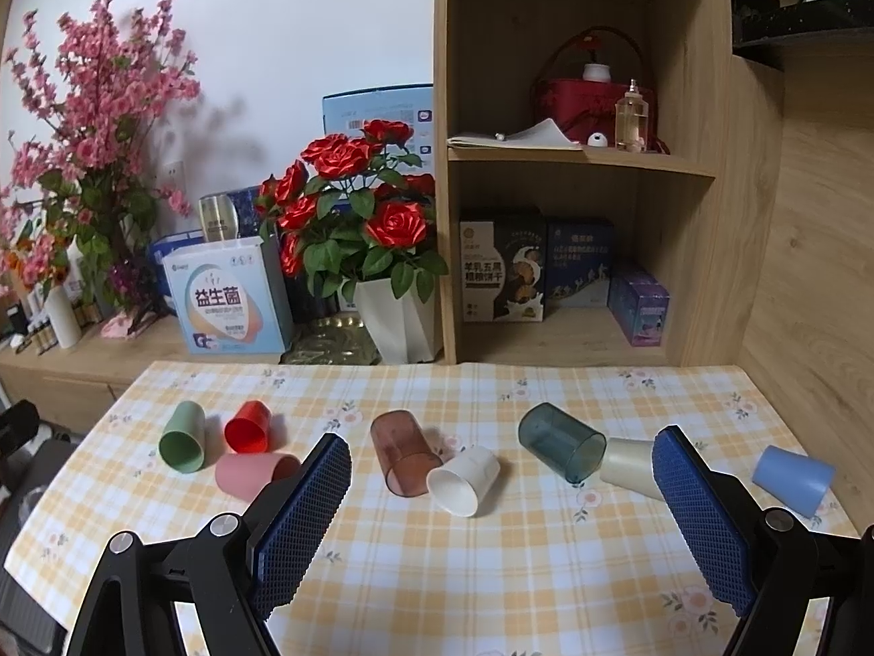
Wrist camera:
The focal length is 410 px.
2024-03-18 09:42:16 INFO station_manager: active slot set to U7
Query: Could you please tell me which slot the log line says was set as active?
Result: Slot U7
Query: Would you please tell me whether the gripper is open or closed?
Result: It is open.
Query: Would you say the white cup at pixel (462, 480) or the checked desk at pixel (504, 587) is farther from the camera?
Result: The white cup, by depth.
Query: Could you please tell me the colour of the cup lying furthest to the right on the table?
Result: The cup furthest to the right is blue.
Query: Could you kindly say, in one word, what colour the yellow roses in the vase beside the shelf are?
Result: Red
